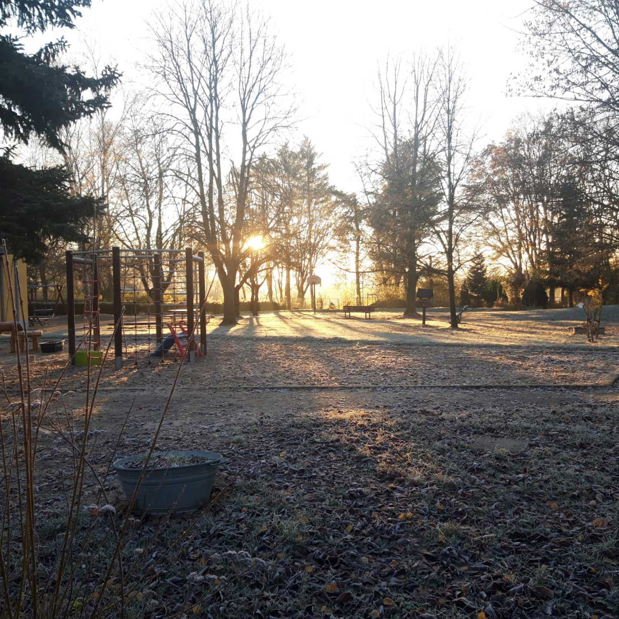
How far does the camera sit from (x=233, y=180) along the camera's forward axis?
2144 cm

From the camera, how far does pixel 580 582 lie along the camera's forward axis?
8.06 ft

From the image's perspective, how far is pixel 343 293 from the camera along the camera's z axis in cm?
4078

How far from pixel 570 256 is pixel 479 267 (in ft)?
42.0

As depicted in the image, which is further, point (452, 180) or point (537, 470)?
point (452, 180)

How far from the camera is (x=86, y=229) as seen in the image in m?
13.4

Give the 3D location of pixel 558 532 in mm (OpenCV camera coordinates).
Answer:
(1307, 1169, 2918)

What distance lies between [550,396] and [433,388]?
1357mm

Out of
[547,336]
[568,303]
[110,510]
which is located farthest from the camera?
[568,303]

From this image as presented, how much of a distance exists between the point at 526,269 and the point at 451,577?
33.5 m

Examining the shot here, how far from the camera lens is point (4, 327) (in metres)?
9.36

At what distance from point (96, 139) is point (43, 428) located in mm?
24168

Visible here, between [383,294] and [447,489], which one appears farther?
[383,294]

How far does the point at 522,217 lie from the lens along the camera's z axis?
3281 cm

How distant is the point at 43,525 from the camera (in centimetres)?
301

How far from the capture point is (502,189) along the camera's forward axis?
61.8 feet

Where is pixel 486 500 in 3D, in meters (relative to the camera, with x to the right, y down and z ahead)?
(1.05, 1.14, 3.31)

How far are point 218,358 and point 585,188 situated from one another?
10.4m

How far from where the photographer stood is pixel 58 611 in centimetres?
165

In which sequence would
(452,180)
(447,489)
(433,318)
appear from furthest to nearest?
(433,318) → (452,180) → (447,489)

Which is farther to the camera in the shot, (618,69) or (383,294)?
(383,294)

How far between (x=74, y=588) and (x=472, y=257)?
62.8 feet

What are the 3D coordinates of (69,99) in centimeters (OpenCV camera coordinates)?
(-392, -343, 905)
